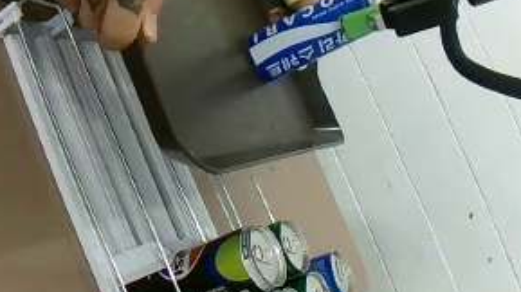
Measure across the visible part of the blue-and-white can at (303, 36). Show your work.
True span ≈ 13.0 cm
Edge pixels: (255, 62), (372, 2)
Span in pixels = √((372 − 255)² + (62 − 2)²) = 131 px
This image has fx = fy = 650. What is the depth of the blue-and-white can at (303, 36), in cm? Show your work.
Depth = focal length × true span ÷ span in pixels = 650 × 13.0 ÷ 131 = 64.5 cm
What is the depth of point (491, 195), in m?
1.821
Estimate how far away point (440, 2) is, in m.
0.568
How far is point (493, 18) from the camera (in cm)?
179.0
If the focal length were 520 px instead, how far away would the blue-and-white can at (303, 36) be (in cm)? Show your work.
Depth = focal length × true span ÷ span in pixels = 520 × 13.0 ÷ 131 = 51.6 cm
